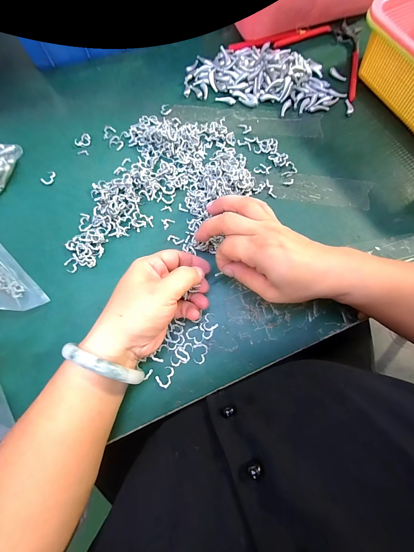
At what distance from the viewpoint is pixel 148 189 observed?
0.294 meters

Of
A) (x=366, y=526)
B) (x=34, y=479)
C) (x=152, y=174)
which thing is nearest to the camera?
(x=366, y=526)

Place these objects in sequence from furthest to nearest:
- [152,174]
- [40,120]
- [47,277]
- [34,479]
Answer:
[40,120]
[152,174]
[47,277]
[34,479]

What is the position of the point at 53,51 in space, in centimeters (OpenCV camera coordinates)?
(-22.7, -33.2, 34.5)

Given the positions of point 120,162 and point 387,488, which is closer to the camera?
point 387,488

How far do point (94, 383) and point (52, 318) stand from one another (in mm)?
123

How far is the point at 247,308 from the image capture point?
0.258m

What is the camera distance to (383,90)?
0.327 meters

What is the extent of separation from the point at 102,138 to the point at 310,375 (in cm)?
38.3

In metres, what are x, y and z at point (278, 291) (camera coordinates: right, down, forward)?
(0.064, 0.014, 0.206)

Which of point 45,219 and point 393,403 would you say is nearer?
point 393,403

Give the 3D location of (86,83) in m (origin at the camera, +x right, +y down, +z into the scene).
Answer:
(-0.183, -0.291, 0.354)

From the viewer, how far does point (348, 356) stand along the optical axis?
45.7 cm

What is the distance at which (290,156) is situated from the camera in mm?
314

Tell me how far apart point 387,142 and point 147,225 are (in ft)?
1.145

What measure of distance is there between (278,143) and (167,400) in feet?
1.136

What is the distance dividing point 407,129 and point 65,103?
0.494m

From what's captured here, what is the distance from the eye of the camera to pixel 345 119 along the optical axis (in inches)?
13.24

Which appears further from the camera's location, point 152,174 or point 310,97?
point 310,97

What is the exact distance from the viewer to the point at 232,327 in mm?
253

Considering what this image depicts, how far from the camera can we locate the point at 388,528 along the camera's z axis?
0.116m

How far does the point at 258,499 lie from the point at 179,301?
0.157m

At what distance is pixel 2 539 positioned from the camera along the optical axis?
14.9 cm
